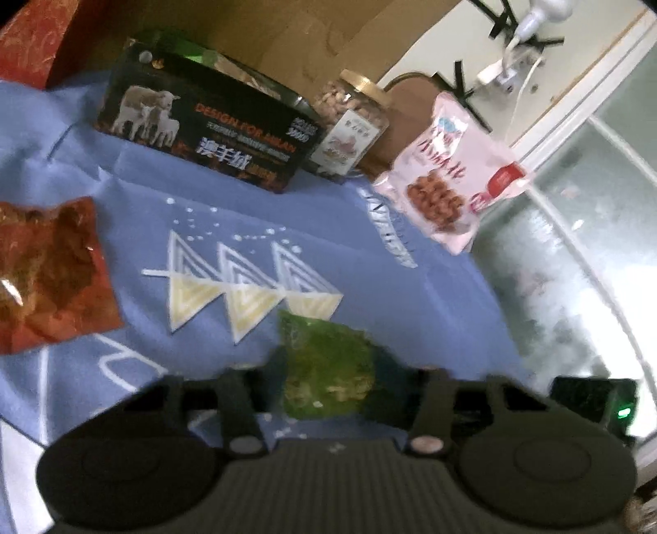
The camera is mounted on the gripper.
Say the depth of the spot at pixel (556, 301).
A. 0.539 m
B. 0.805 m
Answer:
A.
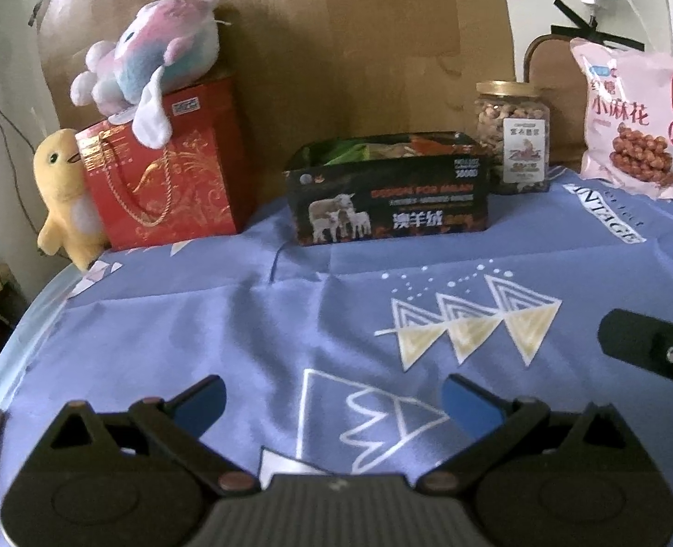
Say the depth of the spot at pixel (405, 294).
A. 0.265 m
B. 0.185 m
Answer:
A.
